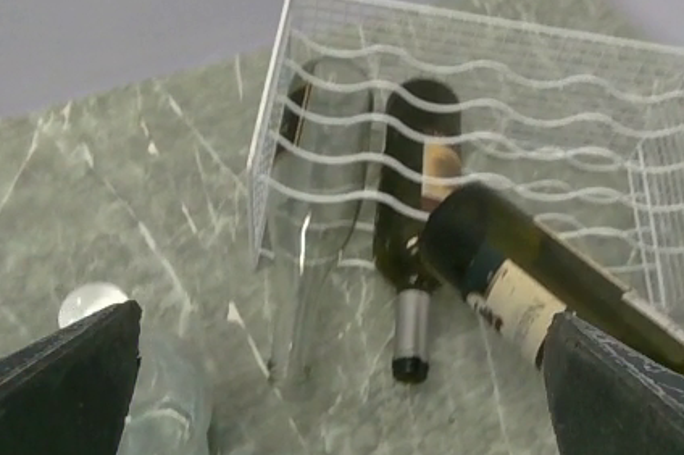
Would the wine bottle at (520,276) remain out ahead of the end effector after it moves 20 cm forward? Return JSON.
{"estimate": false}

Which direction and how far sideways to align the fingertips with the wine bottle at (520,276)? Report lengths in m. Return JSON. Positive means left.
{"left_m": -0.095}

